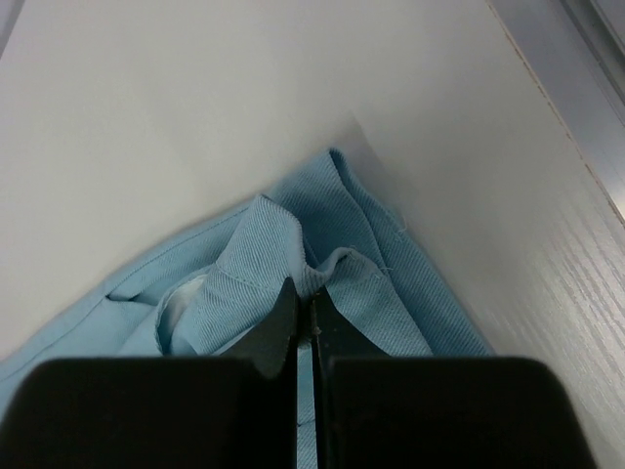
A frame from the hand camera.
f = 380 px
i need the depth for pixel x=206, y=268
Give it in cm. Tell me briefly. -> Somewhere near 20.0 cm.
Between pixel x=489, y=120 and pixel x=403, y=253, how far is it (cm)? Tell me briefly. -> Looks like 5.6 cm.
Which has the larger distance to the camera, pixel x=403, y=253 or pixel x=489, y=120? Answer in a sentence. -> Pixel x=403, y=253, it's more distant.
Can you tell if pixel x=432, y=25 is closer to the camera than pixel x=227, y=112? -> yes
Find the depth of pixel x=463, y=88. Give it in cm. Tell me briefly. -> About 13.2 cm.
How far is pixel x=227, y=112 away from pixel x=419, y=46 (cm)? Tell me briefly. -> Roughly 9.2 cm.
How far off is pixel x=419, y=46 from whoever took this picture (cm)? Tell me briefly. -> Somewhere near 13.6 cm.
What's the 3D distance pixel x=206, y=268 to pixel x=463, y=88 (cm)? Tell me briefly. -> Around 14.5 cm, point to point.
